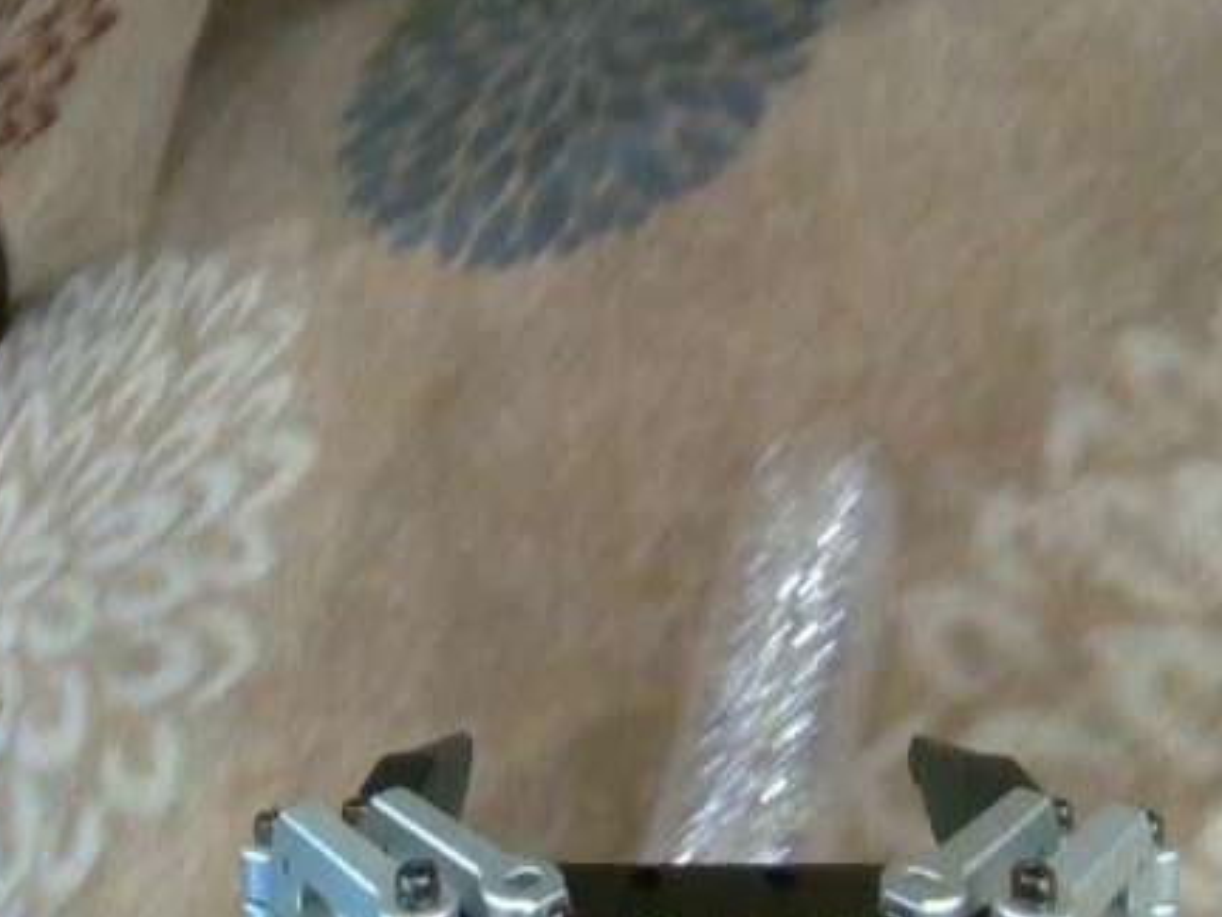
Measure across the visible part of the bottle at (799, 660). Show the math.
Physical span ≈ 7.0 cm
Edge pixels: (705, 636), (872, 680)
Span in pixels = √((872 - 705)² + (680 - 636)²) = 173 px
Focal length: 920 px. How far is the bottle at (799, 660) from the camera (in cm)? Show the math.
Depth = focal length × physical span / span in pixels = 920 × 7.0 / 173 = 37.2 cm
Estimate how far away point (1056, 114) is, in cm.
47.1
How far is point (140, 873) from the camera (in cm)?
41.6
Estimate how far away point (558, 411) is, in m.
0.476
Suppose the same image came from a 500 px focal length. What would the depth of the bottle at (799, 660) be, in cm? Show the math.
Depth = focal length × physical span / span in pixels = 500 × 7.0 / 173 = 20.2 cm
